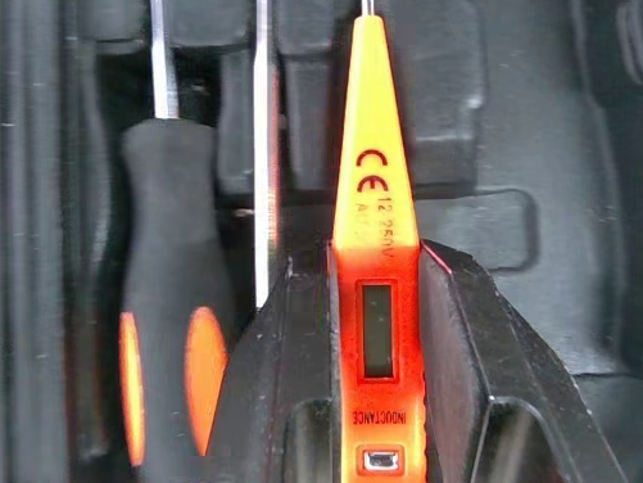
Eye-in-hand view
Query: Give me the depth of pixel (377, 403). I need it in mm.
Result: Its depth is about 95 millimetres.
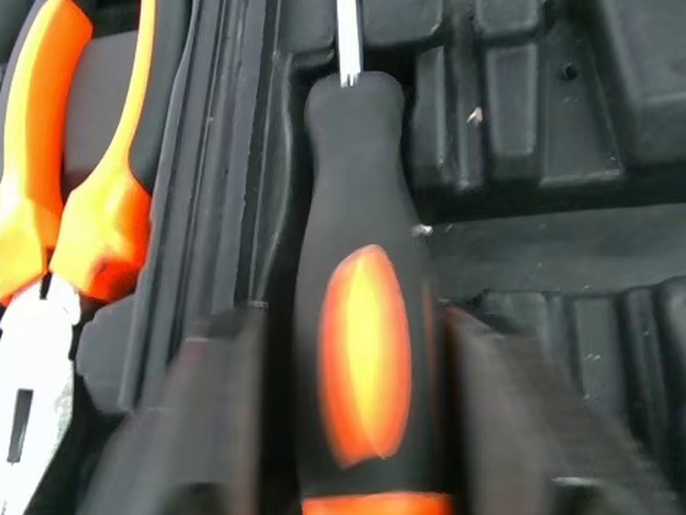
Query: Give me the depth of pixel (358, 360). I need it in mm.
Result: Its depth is about 77 millimetres.
